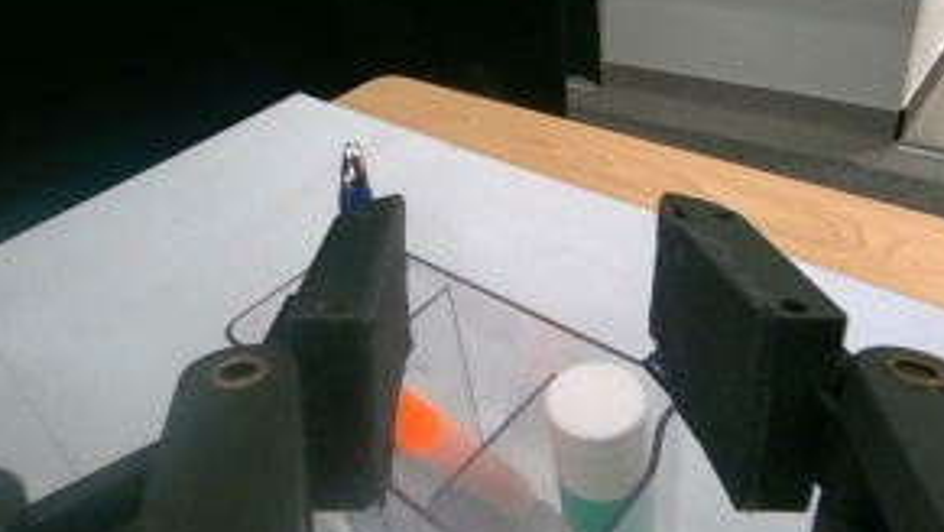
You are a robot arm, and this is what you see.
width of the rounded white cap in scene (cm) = 2.3
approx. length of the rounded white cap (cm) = 3.3
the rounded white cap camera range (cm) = 17.8
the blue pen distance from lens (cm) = 23.5
